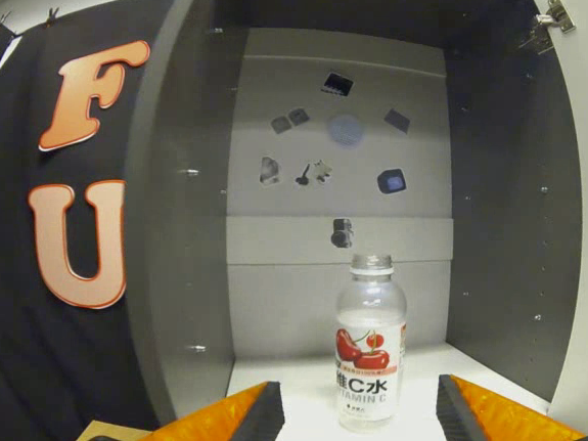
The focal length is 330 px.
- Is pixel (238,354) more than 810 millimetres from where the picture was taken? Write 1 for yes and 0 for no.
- 0
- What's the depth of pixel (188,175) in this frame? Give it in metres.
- approx. 0.268 metres
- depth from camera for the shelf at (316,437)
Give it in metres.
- approx. 0.255 metres
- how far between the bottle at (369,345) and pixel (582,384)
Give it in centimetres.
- approx. 21.8 centimetres
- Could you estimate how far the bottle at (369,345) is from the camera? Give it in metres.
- approx. 0.249 metres
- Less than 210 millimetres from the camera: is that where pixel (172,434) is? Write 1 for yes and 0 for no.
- 1
